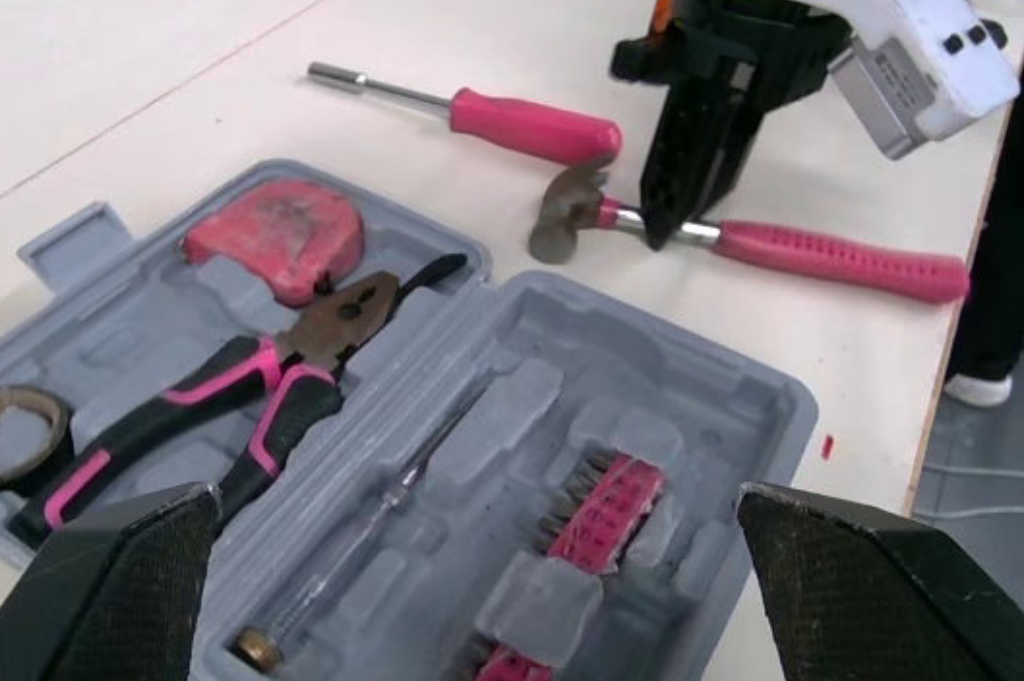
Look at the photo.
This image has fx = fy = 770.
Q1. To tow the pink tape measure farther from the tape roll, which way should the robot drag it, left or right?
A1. right

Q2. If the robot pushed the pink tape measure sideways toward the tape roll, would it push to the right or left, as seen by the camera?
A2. left

